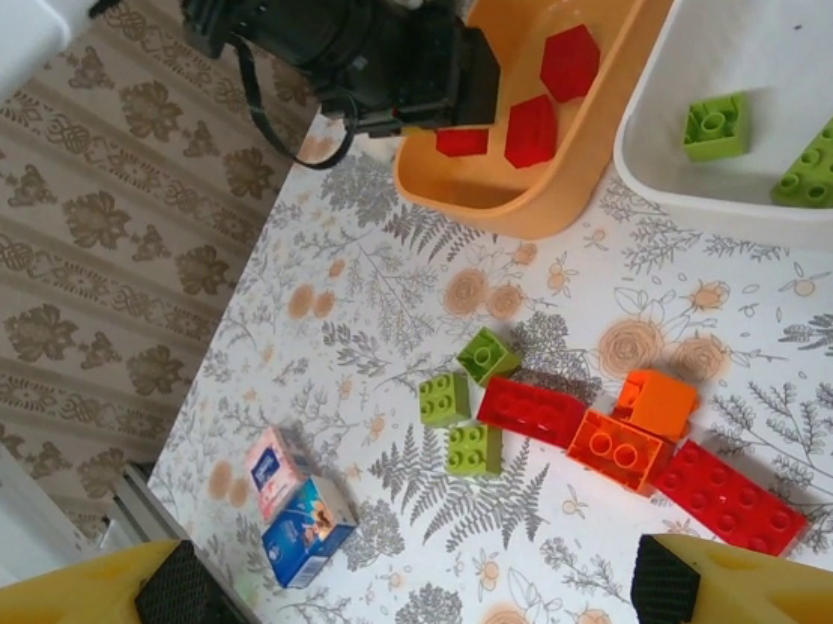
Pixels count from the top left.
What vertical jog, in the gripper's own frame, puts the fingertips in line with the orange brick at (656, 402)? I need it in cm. 9.3cm down
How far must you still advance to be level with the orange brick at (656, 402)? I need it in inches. Approx. 8.0in
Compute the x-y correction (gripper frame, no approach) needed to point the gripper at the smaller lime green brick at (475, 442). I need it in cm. 4.3cm to the right and 15.6cm down
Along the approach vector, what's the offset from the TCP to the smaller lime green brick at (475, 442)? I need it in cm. Approx. 25.7cm
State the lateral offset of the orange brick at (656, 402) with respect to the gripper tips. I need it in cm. 13.3cm to the right
